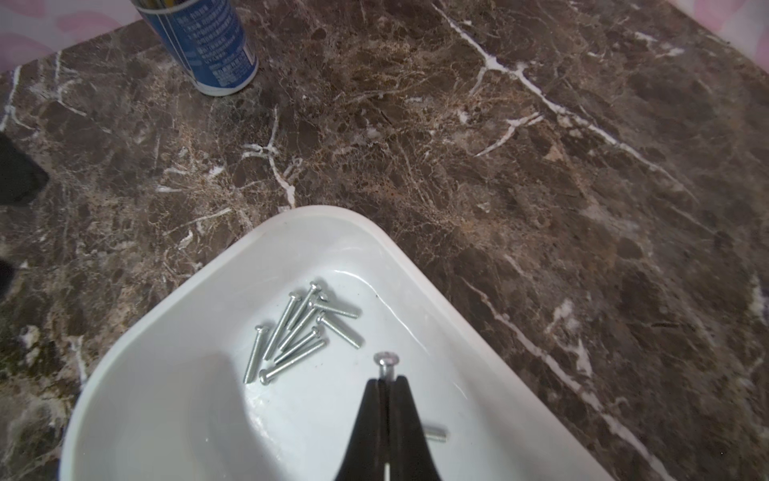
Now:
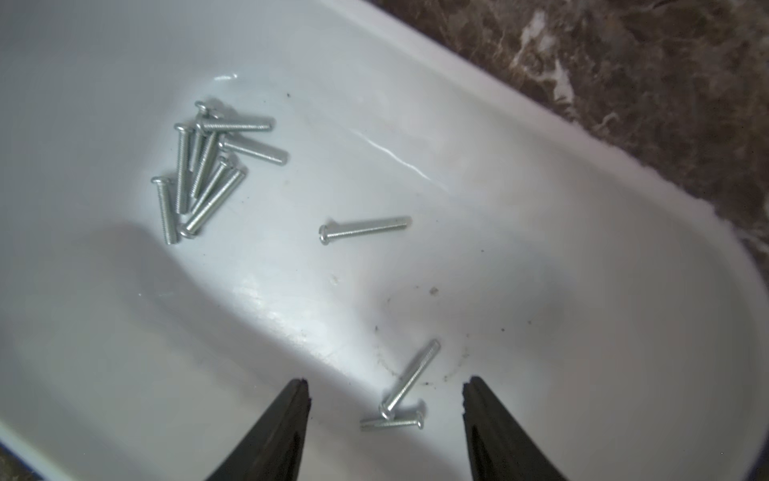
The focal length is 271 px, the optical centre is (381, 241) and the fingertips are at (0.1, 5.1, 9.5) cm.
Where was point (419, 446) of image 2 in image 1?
out of view
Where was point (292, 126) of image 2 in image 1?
[373, 319]
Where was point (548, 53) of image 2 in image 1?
[574, 332]
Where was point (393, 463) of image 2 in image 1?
out of view
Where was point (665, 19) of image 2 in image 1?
[660, 337]
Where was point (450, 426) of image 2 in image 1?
out of view
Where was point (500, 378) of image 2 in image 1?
out of view
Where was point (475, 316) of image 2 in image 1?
out of view
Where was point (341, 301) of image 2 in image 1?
out of view
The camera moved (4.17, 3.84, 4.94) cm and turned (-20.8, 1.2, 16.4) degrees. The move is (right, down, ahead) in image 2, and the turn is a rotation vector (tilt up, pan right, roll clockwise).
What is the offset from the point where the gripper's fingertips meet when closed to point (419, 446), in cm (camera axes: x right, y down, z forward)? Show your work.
Match in image 1: out of view, so can't triangulate
Depth by eye ≈ 13.8 cm
Right of the camera ≈ 2.0 cm
Down from the camera ≈ 9.8 cm
Offset = (right, down, depth) - fingertips = (2.0, 9.8, 13.8) - (0.1, 5.1, 9.5) = (1.9, 4.7, 4.3) cm
Between the fingers? no
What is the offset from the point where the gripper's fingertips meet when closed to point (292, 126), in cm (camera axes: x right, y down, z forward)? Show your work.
Match in image 1: (373, 319)
Lens distortion: small, but non-square pixels can throw off triangulation
Depth by eye ≈ 14.0 cm
Right of the camera ≈ -4.6 cm
Down from the camera ≈ -5.6 cm
Offset = (right, down, depth) - fingertips = (-4.6, -5.6, 14.0) - (0.1, 5.1, 9.5) = (-4.7, -10.7, 4.5) cm
Between the fingers? no
